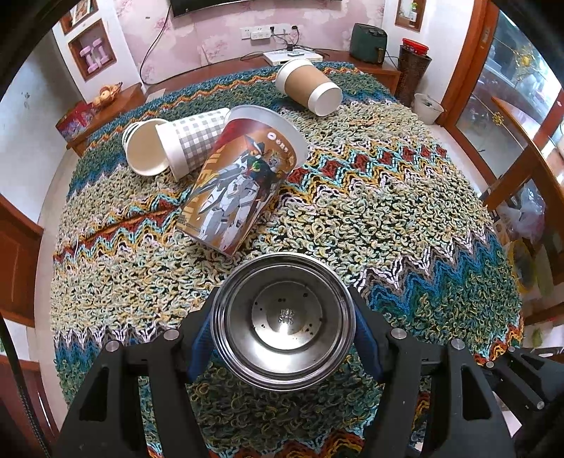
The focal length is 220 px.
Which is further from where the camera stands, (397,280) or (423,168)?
(423,168)

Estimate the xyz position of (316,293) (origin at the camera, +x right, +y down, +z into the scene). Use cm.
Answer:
(1.6, 2.9, 10.4)

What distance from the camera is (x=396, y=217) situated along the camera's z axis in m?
0.205

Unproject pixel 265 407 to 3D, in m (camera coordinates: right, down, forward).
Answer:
(-0.014, 0.141, 0.136)

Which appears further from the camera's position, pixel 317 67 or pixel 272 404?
pixel 317 67

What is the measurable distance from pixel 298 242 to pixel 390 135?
213 mm

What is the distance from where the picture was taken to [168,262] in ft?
0.629

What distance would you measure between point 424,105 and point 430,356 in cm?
182.4

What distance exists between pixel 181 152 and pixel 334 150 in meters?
0.175

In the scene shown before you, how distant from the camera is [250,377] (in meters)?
0.080

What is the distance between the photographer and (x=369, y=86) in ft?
1.053

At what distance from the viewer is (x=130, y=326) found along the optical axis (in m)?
0.164

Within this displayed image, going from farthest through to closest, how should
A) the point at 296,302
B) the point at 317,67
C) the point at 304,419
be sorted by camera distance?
the point at 317,67 > the point at 304,419 > the point at 296,302

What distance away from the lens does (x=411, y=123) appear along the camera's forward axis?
0.271m

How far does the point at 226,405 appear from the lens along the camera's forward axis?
0.447 feet

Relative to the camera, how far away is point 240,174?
15.1cm

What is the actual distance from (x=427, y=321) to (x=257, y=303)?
0.536 ft

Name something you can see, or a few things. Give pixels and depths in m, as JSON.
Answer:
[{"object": "pink steel-lined cup", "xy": [284, 321], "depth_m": 0.101}, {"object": "woolly zigzag cloth", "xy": [388, 211], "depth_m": 0.208}]
